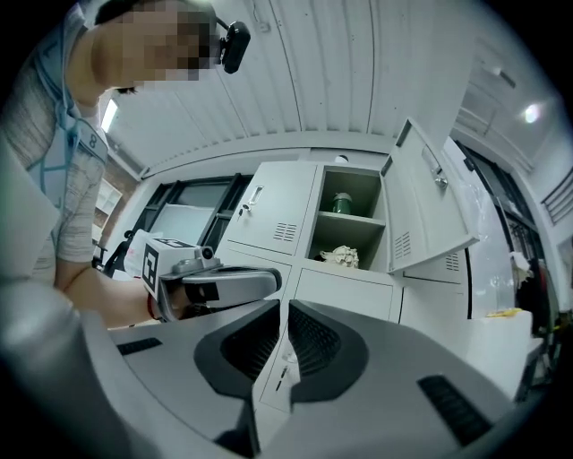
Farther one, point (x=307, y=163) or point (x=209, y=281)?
Point (x=307, y=163).

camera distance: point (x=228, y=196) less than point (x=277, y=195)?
Nope.

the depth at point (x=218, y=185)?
2.087 metres.

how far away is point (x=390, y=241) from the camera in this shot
0.345 metres.

